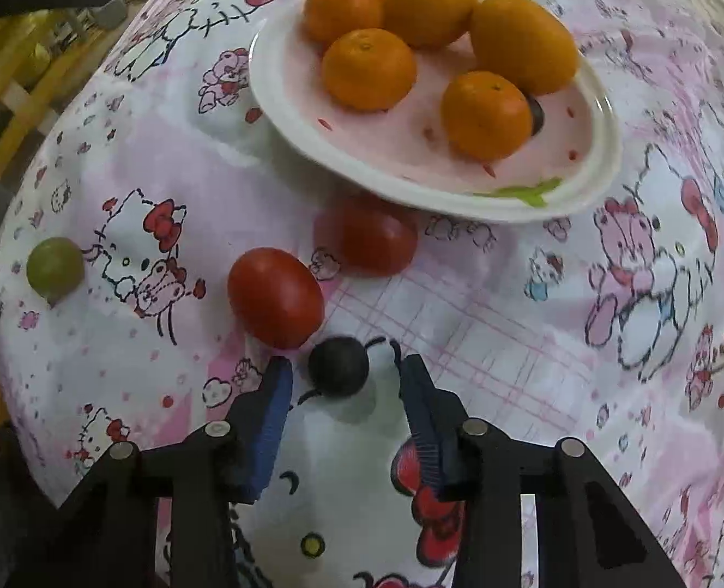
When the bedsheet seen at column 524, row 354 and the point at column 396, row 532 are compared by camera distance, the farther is the bedsheet seen at column 524, row 354.
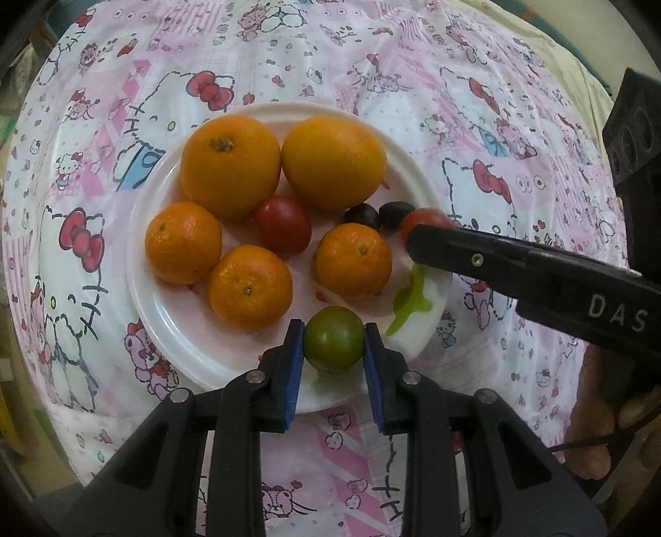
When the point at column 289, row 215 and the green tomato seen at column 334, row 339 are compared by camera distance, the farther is the point at column 289, row 215.
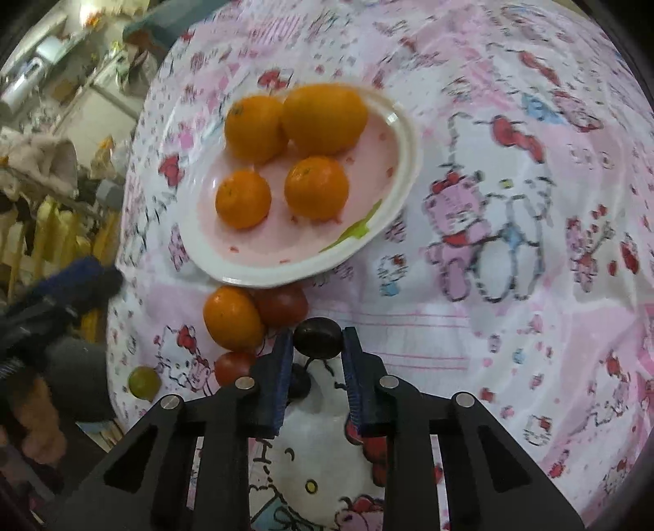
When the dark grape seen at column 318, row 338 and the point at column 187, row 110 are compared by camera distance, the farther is the point at column 187, row 110.
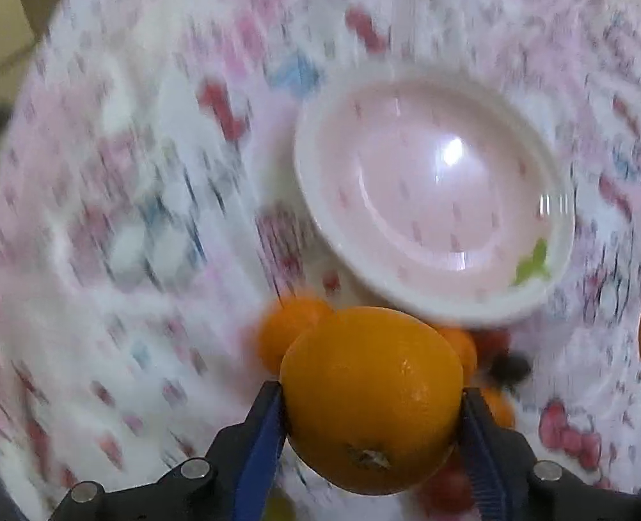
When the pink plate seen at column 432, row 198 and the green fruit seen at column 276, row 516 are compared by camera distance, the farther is the pink plate.
